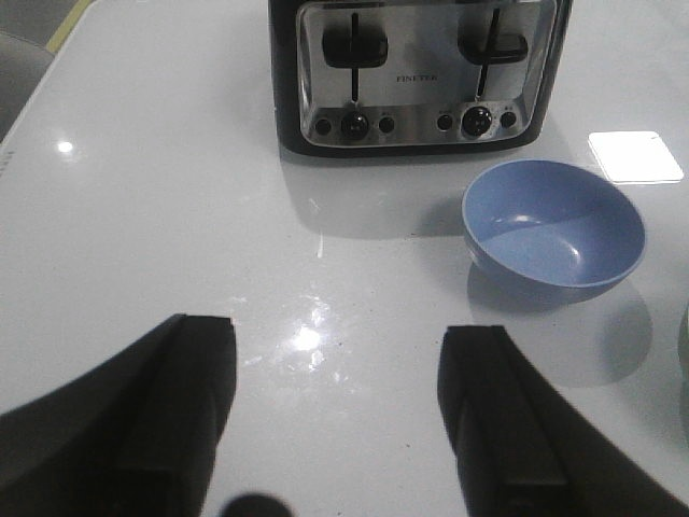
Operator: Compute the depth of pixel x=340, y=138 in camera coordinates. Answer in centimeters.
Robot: 50.0
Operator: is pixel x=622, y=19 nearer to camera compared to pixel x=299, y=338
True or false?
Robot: false
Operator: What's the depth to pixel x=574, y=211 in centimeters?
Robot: 44.5
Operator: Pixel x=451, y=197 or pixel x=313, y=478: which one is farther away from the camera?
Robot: pixel x=451, y=197
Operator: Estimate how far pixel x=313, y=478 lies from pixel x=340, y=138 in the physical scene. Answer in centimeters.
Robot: 29.7
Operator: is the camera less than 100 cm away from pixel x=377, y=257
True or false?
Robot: true
